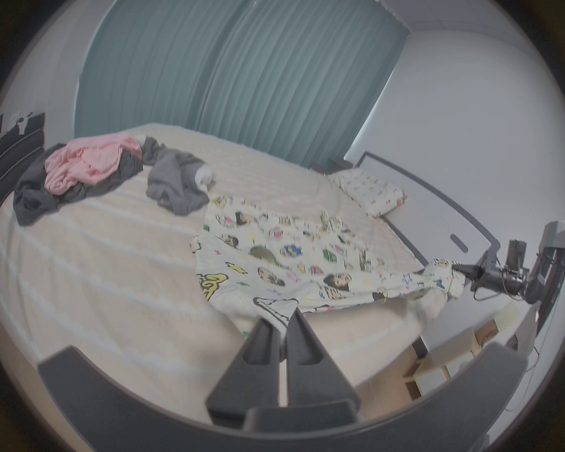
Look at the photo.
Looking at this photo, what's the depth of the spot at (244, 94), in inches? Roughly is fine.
I'd say 44 inches.

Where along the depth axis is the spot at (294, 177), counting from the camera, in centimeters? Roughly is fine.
Close to 93 centimeters.

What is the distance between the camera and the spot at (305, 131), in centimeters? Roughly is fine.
147 centimeters or so.

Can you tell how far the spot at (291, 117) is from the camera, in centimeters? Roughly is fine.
It's roughly 134 centimeters from the lens.

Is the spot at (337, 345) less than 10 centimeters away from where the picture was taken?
Nope.

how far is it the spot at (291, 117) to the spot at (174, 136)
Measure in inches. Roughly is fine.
Best guess: 44 inches.

